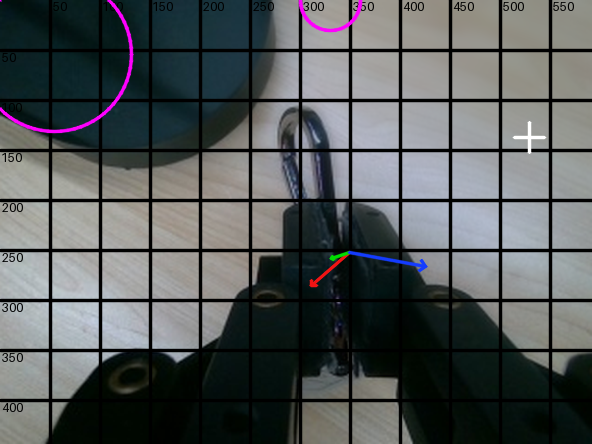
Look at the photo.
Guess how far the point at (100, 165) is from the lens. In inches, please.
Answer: 8.6 inches.
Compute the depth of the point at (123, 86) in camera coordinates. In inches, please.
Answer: 8.9 inches.
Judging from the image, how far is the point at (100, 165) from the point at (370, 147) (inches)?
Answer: 5.8 inches.
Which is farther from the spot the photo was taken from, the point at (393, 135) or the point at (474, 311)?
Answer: The point at (393, 135).
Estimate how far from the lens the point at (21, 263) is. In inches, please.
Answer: 8.3 inches.
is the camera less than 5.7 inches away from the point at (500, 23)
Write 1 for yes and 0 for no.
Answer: 0
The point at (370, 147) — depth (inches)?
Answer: 8.6 inches.
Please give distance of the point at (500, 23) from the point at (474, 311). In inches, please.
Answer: 8.9 inches.
